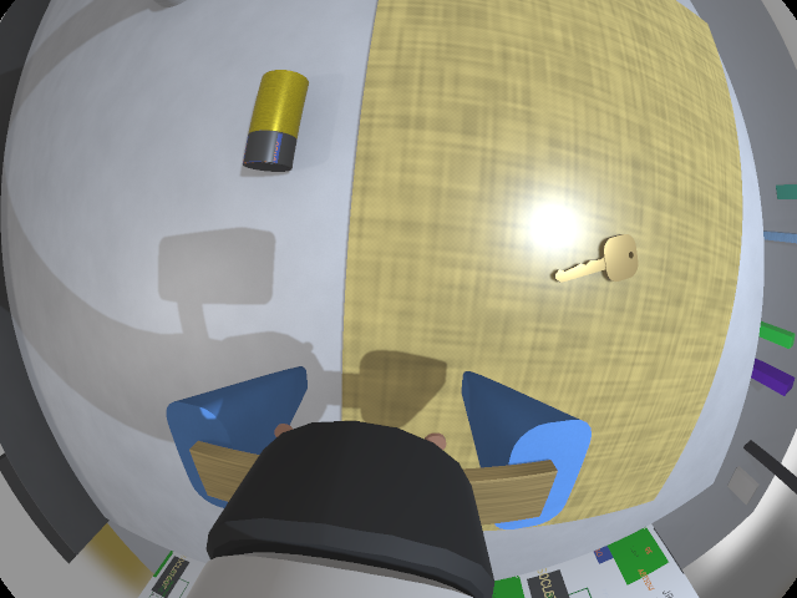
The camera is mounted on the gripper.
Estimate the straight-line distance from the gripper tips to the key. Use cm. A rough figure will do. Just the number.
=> 14
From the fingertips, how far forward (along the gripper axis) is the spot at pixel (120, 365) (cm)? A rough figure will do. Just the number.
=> 3
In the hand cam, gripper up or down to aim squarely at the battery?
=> up
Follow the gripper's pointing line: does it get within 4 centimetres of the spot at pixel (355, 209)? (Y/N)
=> N
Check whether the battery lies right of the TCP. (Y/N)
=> N
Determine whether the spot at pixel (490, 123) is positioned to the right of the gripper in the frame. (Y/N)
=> Y
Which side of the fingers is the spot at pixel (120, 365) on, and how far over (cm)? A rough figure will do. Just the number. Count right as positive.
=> -24
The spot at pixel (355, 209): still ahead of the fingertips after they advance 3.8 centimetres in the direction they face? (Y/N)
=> N
